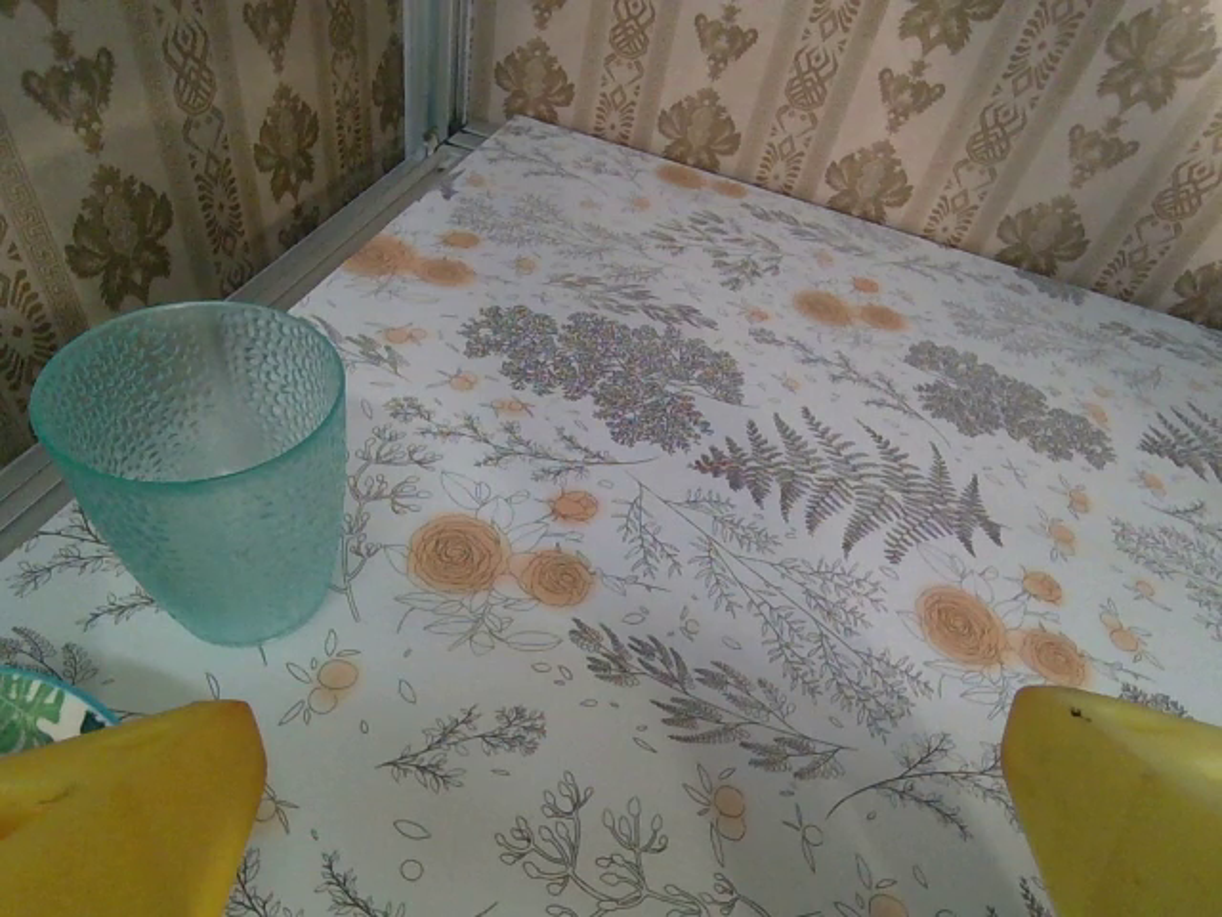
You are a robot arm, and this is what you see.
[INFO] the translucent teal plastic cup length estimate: 10 cm
